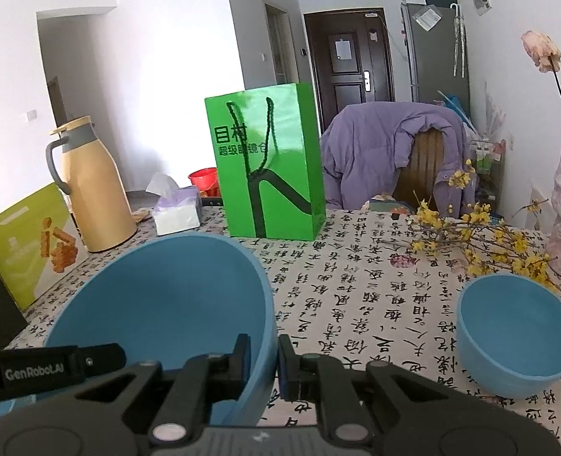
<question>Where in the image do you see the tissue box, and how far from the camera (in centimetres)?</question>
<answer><176, 211>, 67.5 centimetres</answer>
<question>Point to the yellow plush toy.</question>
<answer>I can't find the yellow plush toy in this picture.</answer>
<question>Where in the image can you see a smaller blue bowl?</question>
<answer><515, 333></answer>
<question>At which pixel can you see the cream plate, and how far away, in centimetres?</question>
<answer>I don't see any cream plate in this image.</answer>
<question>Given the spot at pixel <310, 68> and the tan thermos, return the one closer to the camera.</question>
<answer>The tan thermos</answer>
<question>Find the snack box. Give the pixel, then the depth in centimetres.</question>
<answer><31, 243>, 50.6 centimetres</answer>
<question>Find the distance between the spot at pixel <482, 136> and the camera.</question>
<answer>Around 190.7 centimetres</answer>
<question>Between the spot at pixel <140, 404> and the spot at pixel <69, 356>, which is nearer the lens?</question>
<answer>The spot at pixel <140, 404></answer>
